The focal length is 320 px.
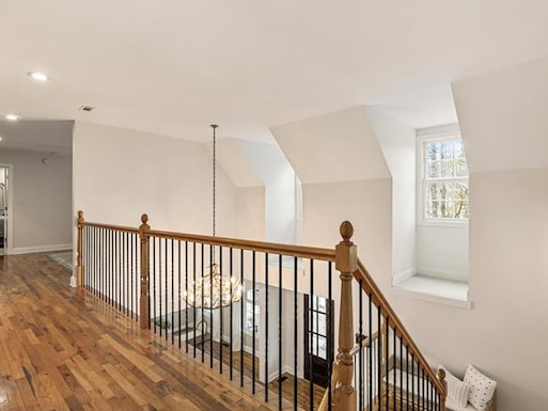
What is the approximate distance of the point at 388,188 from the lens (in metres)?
4.86

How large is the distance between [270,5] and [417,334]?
4.48m

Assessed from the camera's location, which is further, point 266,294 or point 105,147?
point 105,147

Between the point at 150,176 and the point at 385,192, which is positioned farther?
the point at 150,176

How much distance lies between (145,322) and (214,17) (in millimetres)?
2685

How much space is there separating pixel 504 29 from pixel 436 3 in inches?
27.7

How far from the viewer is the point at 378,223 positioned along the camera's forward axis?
496 cm

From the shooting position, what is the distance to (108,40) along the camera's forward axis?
2471 millimetres

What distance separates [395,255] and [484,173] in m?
1.67

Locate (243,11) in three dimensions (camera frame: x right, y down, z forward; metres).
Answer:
(-0.20, -1.28, 2.10)

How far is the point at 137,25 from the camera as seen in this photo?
2.27 meters

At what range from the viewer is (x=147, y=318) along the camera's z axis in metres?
3.08

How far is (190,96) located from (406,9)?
100 inches

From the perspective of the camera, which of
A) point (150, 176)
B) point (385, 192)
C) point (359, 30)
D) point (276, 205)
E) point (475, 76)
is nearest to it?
point (359, 30)

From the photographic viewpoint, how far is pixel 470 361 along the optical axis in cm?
411

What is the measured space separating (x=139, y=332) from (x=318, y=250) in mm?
2190

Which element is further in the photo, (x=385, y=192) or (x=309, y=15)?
(x=385, y=192)

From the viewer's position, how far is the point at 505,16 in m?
2.12

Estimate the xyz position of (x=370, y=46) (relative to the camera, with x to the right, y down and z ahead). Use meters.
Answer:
(0.77, -1.27, 2.54)

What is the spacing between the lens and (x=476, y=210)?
408cm

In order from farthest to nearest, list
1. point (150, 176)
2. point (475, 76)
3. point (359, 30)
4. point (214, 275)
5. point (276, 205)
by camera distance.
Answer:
point (276, 205)
point (150, 176)
point (214, 275)
point (475, 76)
point (359, 30)

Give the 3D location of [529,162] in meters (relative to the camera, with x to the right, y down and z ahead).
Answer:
(2.92, -0.49, 3.67)

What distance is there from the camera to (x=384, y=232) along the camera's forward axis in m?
4.92
